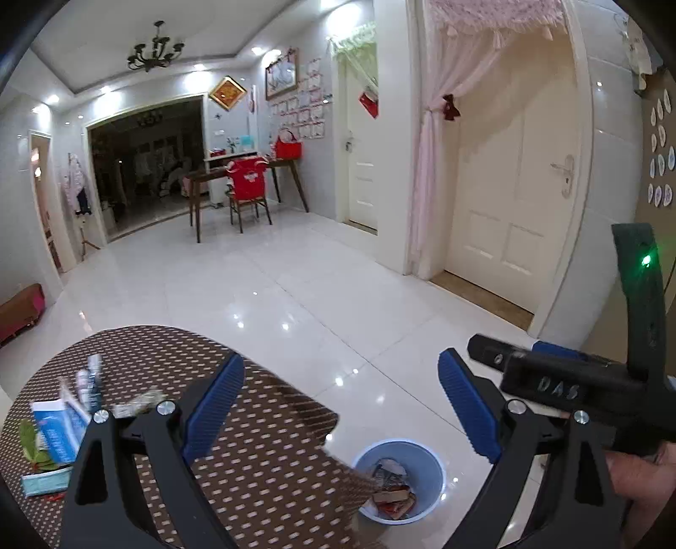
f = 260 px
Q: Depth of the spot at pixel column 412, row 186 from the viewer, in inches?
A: 61.8 in.
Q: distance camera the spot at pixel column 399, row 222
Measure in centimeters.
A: 176.2 cm.
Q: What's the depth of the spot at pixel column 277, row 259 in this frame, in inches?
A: 86.8 in.
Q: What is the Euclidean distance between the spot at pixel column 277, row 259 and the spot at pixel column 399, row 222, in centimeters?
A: 107.3 cm.
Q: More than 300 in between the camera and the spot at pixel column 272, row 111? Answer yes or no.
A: No.
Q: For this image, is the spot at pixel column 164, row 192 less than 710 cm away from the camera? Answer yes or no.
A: Yes.
